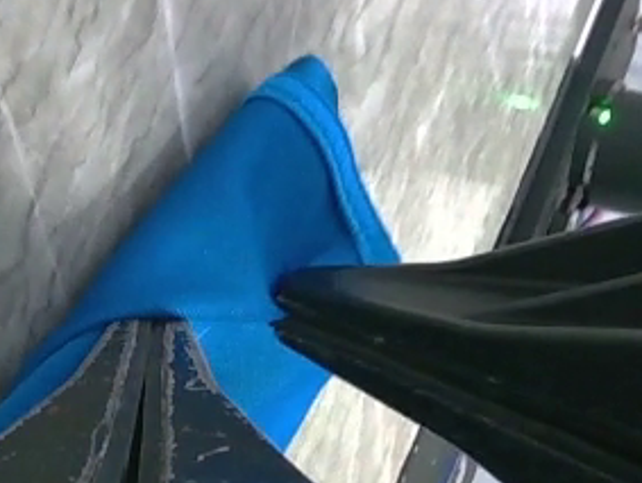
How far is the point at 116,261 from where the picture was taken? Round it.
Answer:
The depth is 6 inches.
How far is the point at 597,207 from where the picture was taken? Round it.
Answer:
The depth is 19 inches.
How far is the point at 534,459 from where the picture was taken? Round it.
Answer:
The depth is 5 inches.
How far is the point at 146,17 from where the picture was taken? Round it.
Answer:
The depth is 6 inches.
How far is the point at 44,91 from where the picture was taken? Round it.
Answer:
The depth is 5 inches.
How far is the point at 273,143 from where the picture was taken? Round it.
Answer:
The depth is 7 inches.
